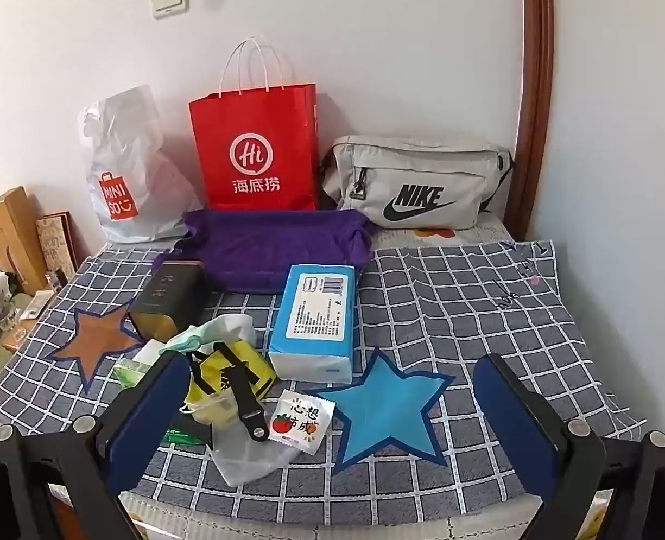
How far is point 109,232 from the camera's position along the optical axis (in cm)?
63.3

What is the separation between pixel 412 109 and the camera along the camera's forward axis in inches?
25.60

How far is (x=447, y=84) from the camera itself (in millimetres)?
612

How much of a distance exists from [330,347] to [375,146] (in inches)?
15.85

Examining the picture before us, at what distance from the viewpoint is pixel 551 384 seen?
0.333 meters

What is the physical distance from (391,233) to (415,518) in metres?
0.504

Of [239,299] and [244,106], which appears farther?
[244,106]

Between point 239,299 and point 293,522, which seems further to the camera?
point 239,299

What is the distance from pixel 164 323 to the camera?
0.396 metres

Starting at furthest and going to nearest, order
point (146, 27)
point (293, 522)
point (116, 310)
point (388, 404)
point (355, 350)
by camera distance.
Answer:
1. point (146, 27)
2. point (116, 310)
3. point (355, 350)
4. point (388, 404)
5. point (293, 522)

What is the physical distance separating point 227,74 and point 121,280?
47.5 centimetres

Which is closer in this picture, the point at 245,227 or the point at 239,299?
the point at 239,299

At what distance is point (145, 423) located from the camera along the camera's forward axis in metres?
0.073

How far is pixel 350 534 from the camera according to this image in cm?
23.3

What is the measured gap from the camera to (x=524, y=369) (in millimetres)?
362

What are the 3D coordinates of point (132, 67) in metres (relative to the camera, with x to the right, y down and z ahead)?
(-0.467, -0.467, 0.566)

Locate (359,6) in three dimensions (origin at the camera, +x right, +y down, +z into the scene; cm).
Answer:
(5.4, -53.2, 52.0)

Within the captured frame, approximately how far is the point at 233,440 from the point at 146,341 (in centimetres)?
21.7

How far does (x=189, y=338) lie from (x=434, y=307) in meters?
0.326

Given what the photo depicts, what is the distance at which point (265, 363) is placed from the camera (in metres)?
0.372

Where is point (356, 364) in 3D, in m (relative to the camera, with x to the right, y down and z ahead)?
(0.030, 0.115, 0.396)

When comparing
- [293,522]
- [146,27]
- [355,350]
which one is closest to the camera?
[293,522]

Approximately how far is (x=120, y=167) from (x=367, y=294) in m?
0.501
